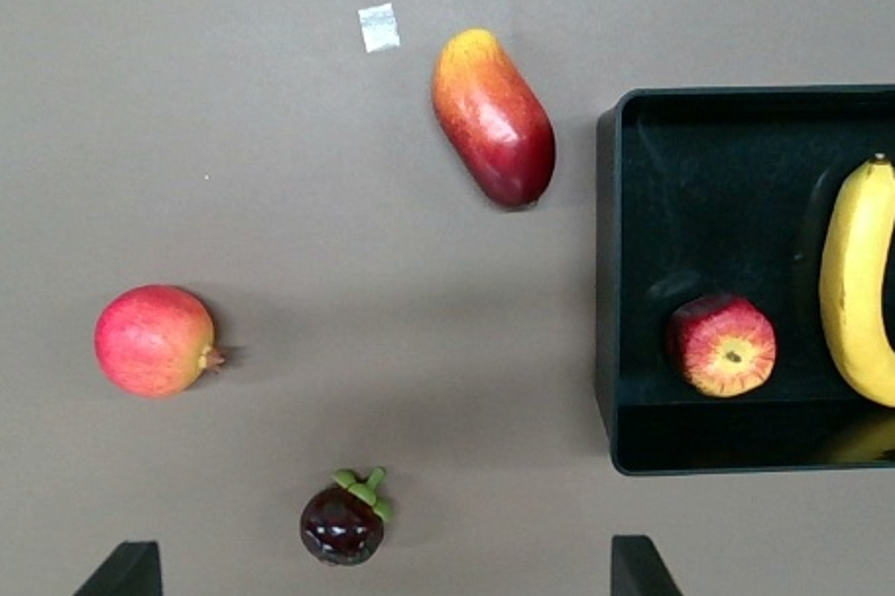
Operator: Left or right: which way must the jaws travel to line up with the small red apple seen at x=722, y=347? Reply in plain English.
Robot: Measured against the claw, the small red apple seen at x=722, y=347 lies right.
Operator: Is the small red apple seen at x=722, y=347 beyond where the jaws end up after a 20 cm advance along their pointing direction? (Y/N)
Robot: Y
